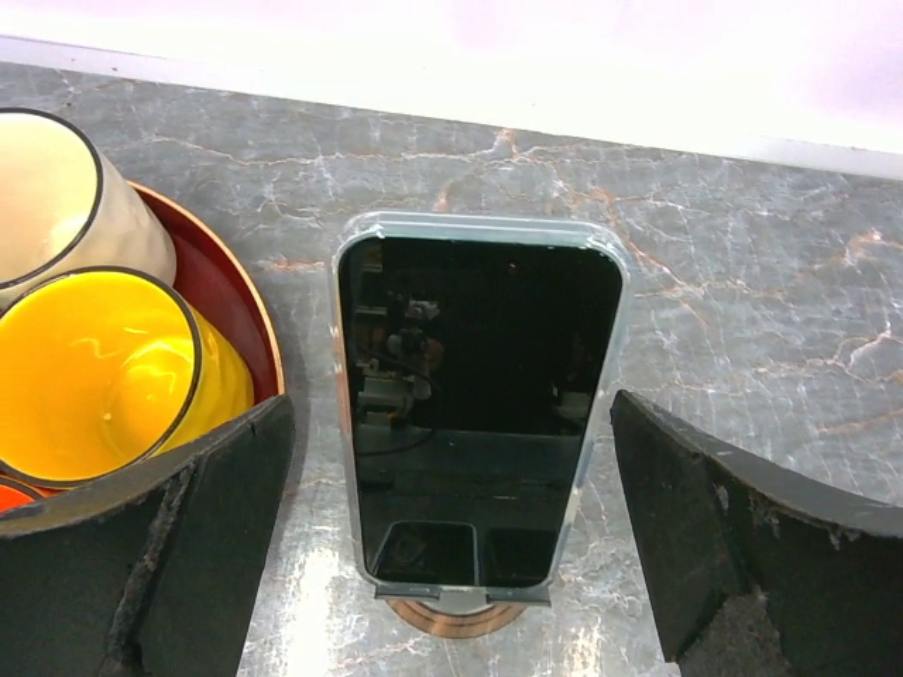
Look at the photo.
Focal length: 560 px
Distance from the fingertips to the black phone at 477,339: 0.021 metres.
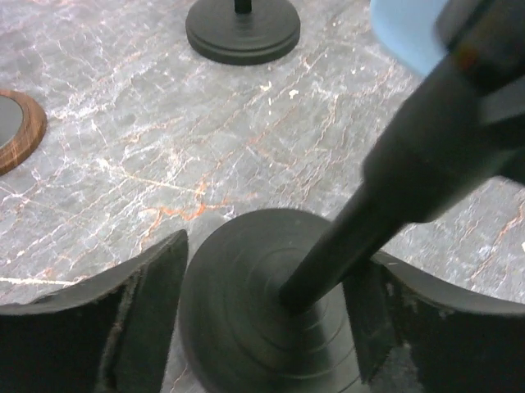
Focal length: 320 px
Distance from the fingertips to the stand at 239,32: 0.223 metres.
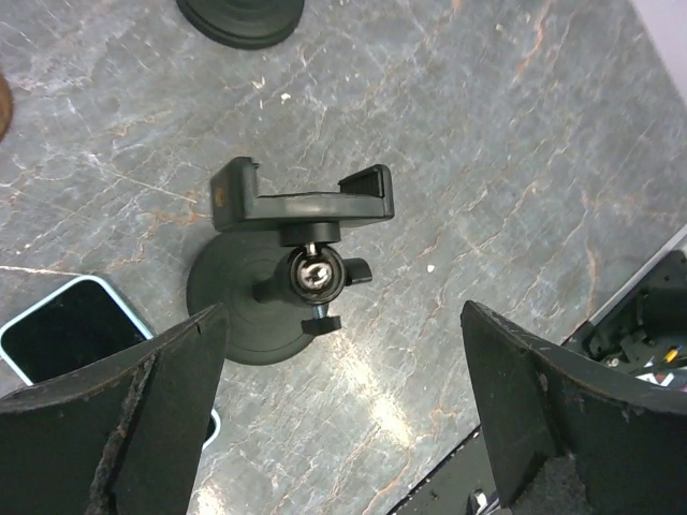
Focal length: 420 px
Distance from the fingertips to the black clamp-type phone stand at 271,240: 0.194 metres.
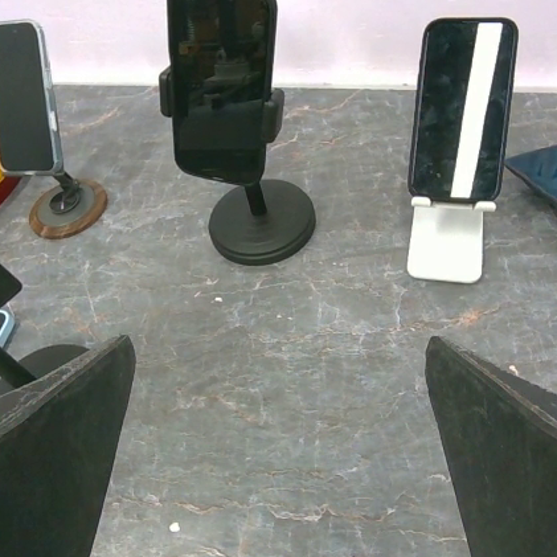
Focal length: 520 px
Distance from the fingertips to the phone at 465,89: 0.354 metres.
